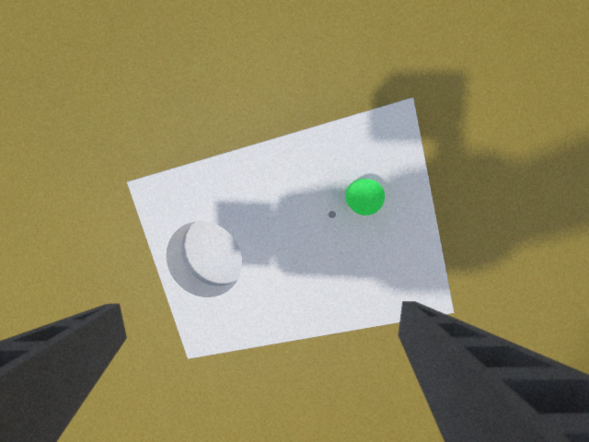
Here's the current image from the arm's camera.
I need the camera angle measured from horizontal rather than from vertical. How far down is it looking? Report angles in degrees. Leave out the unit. 79
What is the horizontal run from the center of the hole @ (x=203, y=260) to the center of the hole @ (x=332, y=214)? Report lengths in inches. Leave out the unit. 3
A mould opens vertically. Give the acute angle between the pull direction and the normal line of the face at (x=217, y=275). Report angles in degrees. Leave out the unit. 0
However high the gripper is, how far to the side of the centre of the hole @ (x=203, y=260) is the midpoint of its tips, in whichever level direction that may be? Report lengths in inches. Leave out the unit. 2
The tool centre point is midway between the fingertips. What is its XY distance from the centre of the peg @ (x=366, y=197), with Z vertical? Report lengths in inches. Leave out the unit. 2
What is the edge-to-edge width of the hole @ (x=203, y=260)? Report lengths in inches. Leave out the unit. 2
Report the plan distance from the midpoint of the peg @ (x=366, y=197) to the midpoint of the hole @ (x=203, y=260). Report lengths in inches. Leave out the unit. 4
